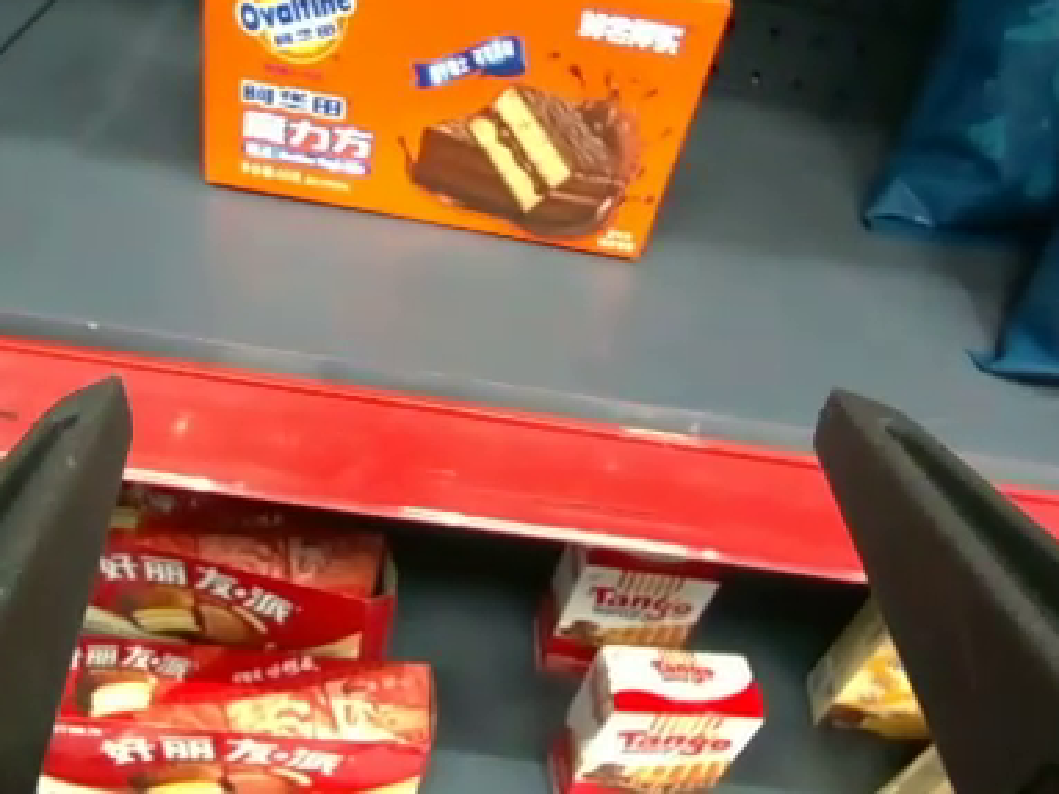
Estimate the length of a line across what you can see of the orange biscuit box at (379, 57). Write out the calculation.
True span ~ 17.8 cm
Endpoints: (205, 26), (692, 113)
Span in pixels = sqrt((692 - 205)**2 + (113 - 26)**2) = 495 px
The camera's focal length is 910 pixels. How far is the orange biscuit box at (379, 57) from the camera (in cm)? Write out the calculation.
Depth = focal length * true span / span in pixels = 910 * 17.8 / 495 = 32.7 cm
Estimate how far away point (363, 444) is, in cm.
28.7
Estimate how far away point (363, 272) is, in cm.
32.5
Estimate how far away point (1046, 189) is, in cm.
39.2
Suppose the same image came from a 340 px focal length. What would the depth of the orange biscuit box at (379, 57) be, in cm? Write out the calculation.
Depth = focal length * true span / span in pixels = 340 * 17.8 / 495 = 12.2 cm
